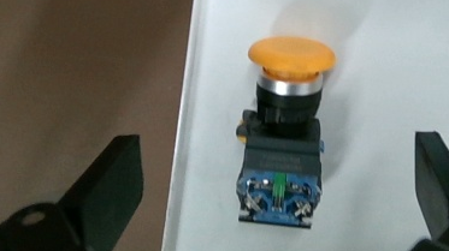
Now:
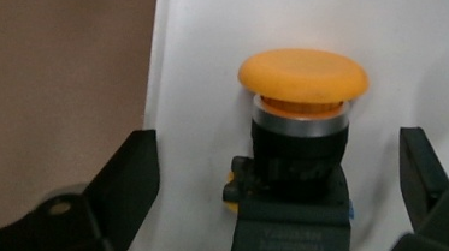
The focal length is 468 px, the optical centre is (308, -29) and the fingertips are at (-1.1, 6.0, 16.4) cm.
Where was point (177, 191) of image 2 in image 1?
[205, 131]
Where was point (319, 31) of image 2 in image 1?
[303, 25]
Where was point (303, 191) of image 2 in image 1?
[289, 131]
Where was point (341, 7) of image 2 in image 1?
[321, 8]
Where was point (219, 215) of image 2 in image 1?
[234, 148]
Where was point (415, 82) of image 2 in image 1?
[372, 62]
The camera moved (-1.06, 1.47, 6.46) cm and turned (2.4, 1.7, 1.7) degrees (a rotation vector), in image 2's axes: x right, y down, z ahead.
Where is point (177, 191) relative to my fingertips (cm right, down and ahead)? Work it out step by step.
Same point in image 1: (205, 131)
Lens distortion: small
With the camera's turn undone = (205, 131) rotated by (-2.4, -1.7, -1.7) degrees = (194, 158)
Shift in y = 158 − 191 = -33 px
Pixels from centre = 158 − (-29) = 187 px
Depth = (focal length × move down − pixels from centre × move ahead) / shift = (468 × 1.47 − 187 × 6.46) / (-33) = (687.96 − 1208.02) / (-33) = -520.06 / (-33) = 15.8 cm
Right of the camera = (x − centre x) × depth / focal length = (177 − 308) × 15.8 / 468 = -4.4 cm
Down from the camera = (y − centre y) × depth / focal length = (191 − (-29)) × 15.8 / 468 = 7.4 cm
Offset = (right, down, depth) − fingertips = (-4.4, 7.4, 15.8) − (-1.1, 6.0, 16.4) = (-3.3, 1.4, -0.6) cm
Would the fingertips close on that exact spot? maybe
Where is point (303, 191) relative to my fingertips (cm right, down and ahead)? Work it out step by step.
Same point in image 1: (289, 131)
Lens distortion: small
With the camera's turn undone = (289, 131) rotated by (-2.4, -1.7, -1.7) degrees = (280, 154)
Shift in y = 154 − 191 = -37 px
Pixels from centre = 154 − (-29) = 183 px
Depth = (focal length × move down − pixels from centre × move ahead) / shift = (468 × 1.47 − 183 × 6.46) / (-37) = (687.96 − 1182.18) / (-37) = -494.22 / (-37) = 13.4 cm
Right of the camera = (x − centre x) × depth / focal length = (303 − 308) × 13.4 / 468 = -0.1 cm
Down from the camera = (y − centre y) × depth / focal length = (191 − (-29)) × 13.4 / 468 = 6.3 cm
Offset = (right, down, depth) − fingertips = (-0.1, 6.3, 13.4) − (-1.1, 6.0, 16.4) = (1.0, 0.3, -3.0) cm
Would the fingertips close on that exact spot? maybe
